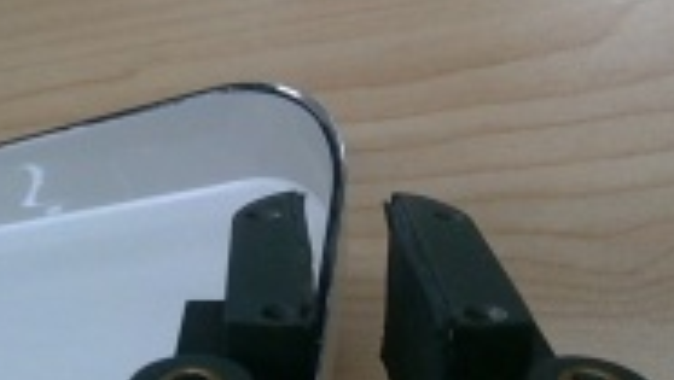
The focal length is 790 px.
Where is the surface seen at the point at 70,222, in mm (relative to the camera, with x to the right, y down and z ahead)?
(-65, 8, 189)

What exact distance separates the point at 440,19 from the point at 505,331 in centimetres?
14.3

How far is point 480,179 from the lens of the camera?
0.171 m

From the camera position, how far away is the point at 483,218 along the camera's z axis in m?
0.164

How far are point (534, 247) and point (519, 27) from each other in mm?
65

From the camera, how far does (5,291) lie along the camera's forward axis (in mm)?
181

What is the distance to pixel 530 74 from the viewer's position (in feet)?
0.608

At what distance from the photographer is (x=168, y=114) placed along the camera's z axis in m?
0.178

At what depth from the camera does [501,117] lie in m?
0.180

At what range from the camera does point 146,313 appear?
16.5cm

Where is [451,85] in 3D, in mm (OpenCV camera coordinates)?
(27, -25, 190)

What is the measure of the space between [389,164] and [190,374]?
0.115m

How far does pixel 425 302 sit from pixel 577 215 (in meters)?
0.087

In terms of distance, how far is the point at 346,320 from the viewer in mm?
157

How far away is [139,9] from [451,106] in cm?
11.6

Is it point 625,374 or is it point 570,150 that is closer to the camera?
point 625,374

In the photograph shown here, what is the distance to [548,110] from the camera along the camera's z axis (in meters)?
0.177

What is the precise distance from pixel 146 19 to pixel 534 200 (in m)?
0.140

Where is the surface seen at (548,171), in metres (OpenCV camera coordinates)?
(0.043, -0.004, 0.167)
